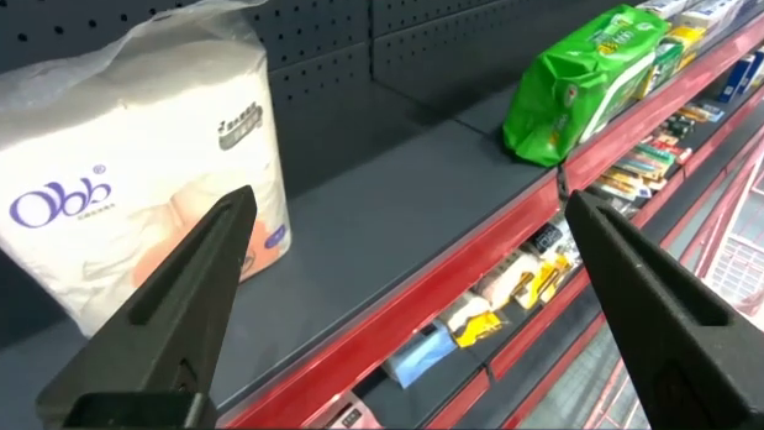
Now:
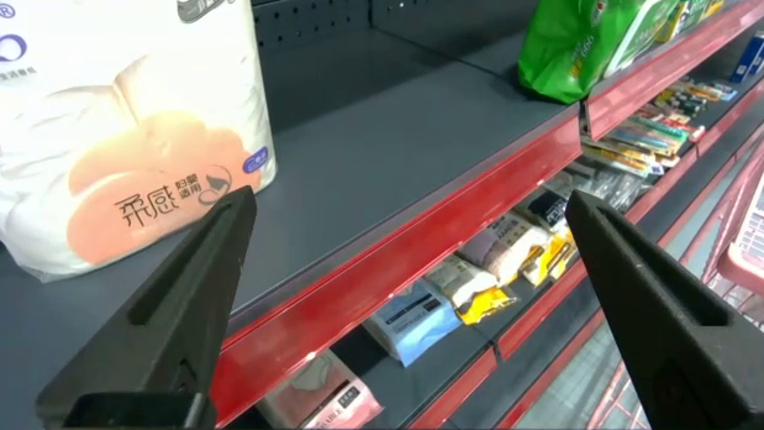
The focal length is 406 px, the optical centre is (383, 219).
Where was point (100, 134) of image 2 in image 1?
[157, 238]
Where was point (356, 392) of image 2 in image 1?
[358, 414]
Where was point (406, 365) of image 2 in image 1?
[404, 386]
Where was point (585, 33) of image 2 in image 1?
[560, 112]
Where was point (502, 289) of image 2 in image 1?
[495, 313]
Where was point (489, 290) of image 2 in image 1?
[482, 315]
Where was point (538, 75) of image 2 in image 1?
[521, 142]
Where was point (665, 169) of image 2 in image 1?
[653, 192]
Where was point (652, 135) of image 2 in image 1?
[640, 158]
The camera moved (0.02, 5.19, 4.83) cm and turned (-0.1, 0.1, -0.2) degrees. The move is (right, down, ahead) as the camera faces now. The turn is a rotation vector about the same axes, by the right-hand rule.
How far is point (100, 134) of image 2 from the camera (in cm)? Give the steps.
Same point in image 1: (157, 238)
Lens distortion: small
Corrected for the turn = (157, 238) rotated by (0.1, -0.1, 0.2) degrees = (156, 237)
Parallax in y = 237 - 134 = 103 px
Pixels from centre = 237 - 219 = 18 px
Depth = (focal length * move down - pixels from centre * move ahead) / parallax = (406 * 5.19 - 18 * 4.83) / 103 = (2107.14 - 86.94) / 103 = 2020.2 / 103 = 19.6 cm
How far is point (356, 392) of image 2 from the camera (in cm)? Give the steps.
Same point in image 1: (358, 414)
Lens distortion: small
Corrected for the turn = (358, 414) rotated by (0.1, -0.1, 0.2) degrees = (357, 413)
Parallax in y = 413 - 392 = 21 px
Pixels from centre = 413 - 219 = 194 px
Depth = (focal length * move down - pixels from centre * move ahead) / parallax = (406 * 5.19 - 194 * 4.83) / 21 = (2107.14 - 937.02) / 21 = 1170.12 / 21 = 55.7 cm
